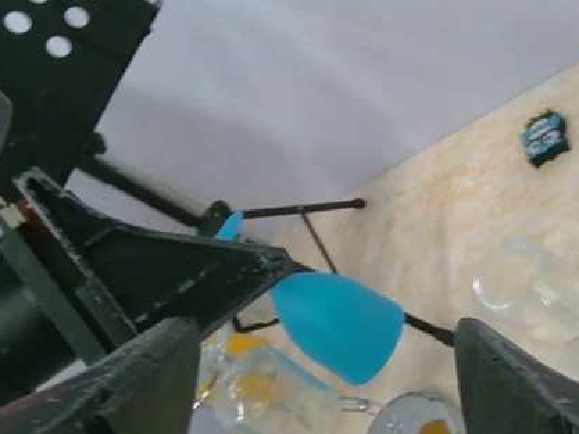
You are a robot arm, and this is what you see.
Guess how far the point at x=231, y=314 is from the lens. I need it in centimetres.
27.5 centimetres
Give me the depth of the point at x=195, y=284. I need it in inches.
10.6 inches
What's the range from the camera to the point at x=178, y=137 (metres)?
1.021 metres
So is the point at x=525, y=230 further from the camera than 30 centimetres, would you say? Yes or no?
yes
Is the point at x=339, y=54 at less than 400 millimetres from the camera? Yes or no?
no
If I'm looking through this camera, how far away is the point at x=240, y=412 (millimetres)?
414 millimetres
